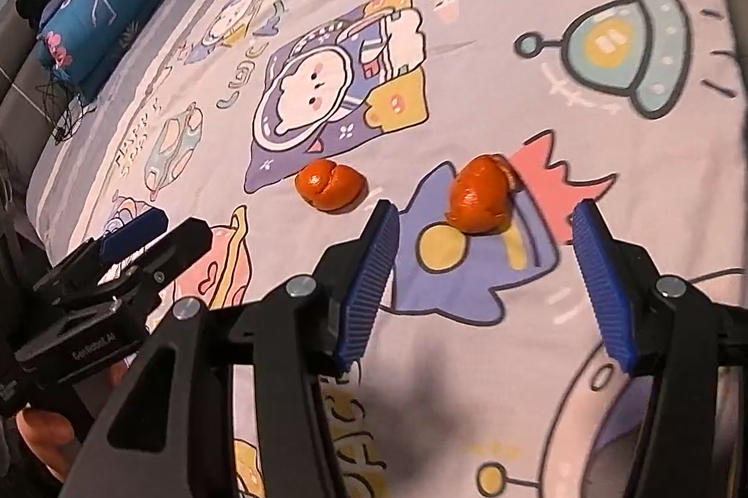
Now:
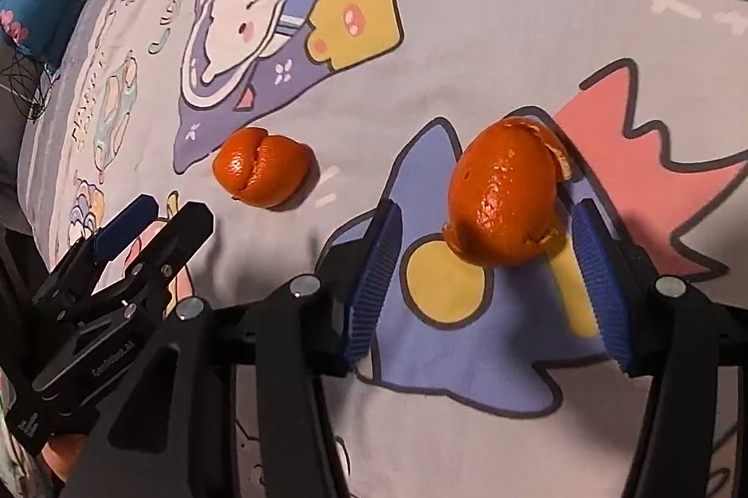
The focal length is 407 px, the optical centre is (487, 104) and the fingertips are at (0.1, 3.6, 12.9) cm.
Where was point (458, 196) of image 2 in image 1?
[453, 197]
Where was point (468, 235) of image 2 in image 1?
[457, 217]
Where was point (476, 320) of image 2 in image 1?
[458, 266]
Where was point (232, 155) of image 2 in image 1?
[311, 175]
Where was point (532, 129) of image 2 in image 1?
[495, 161]
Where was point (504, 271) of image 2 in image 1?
[476, 237]
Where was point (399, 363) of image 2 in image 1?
[409, 296]
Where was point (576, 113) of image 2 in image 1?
[520, 157]
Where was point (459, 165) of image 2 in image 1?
[455, 181]
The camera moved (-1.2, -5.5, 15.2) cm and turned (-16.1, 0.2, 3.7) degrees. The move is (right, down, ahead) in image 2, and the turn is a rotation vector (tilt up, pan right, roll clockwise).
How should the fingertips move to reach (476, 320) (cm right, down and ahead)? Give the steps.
In image 1: (458, 266)
Lens distortion: large, but it has little effect on this depth
Corrected for the turn = (458, 266) rotated by (16.1, -0.2, -3.7) degrees = (465, 145)
Shift in y = 145 - 320 = -175 px
Pixels from centre = 145 - 104 = 41 px
Depth = (focal length * move down - pixels from centre * move ahead) / shift = (407 * (-5.5) - 41 * 15.2) / (-175) = (-2238.5 - 623.2) / (-175) = -2861.7 / (-175) = 16.4 cm
Right of the camera ~ -0.5 cm
Down from the camera ~ 9.7 cm
From the fingertips = (right, down, depth) - fingertips = (-0.5, 9.7, 16.4) - (0.1, 3.6, 12.9) = (-0.6, 6.1, 3.5) cm
Between the fingers? no
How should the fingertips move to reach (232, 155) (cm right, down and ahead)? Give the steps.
In image 1: (311, 175)
Lens distortion: large, but it has little effect on this depth
Corrected for the turn = (311, 175) rotated by (16.1, -0.2, -3.7) degrees = (313, 71)
Shift in y = 71 - 155 = -84 px
Pixels from centre = 71 - 104 = -33 px
Depth = (focal length * move down - pixels from centre * move ahead) / shift = (407 * (-5.5) - (-33) * 15.2) / (-84) = (-2238.5 - (-501.6)) / (-84) = -1736.9 / (-84) = 20.7 cm
Right of the camera ~ -15.2 cm
Down from the camera ~ 3.1 cm
From the fingertips = (right, down, depth) - fingertips = (-15.2, 3.1, 20.7) - (0.1, 3.6, 12.9) = (-15.3, -0.5, 7.8) cm
Between the fingers? no
